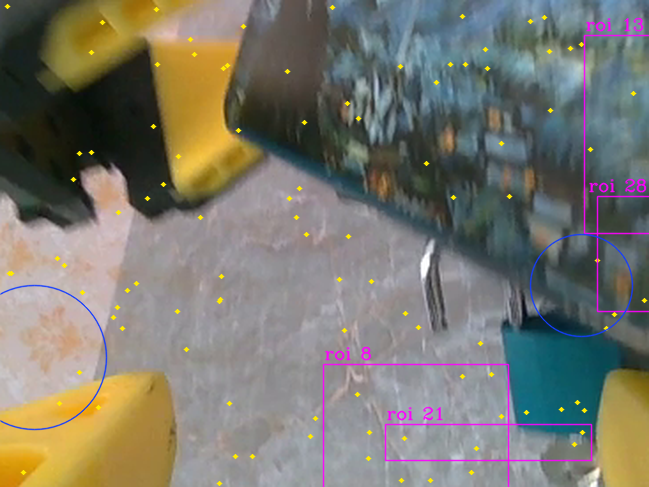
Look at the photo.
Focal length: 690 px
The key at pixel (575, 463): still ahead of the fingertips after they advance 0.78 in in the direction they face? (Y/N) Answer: Y
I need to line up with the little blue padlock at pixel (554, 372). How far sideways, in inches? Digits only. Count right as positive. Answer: 1.3
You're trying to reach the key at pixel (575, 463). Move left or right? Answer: right
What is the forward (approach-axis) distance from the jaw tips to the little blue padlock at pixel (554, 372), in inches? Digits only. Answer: 1.4
